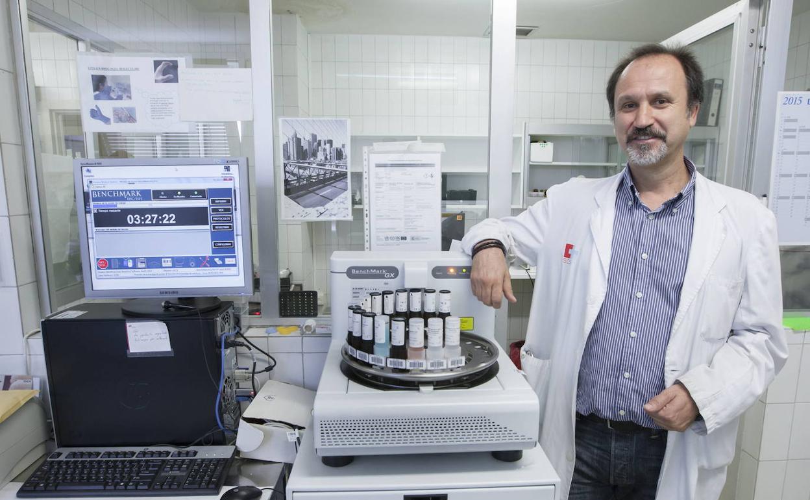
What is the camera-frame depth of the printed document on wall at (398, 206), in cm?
144.3
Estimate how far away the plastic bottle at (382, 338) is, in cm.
93.1
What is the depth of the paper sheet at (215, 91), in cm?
139.6
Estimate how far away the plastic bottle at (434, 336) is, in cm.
91.4
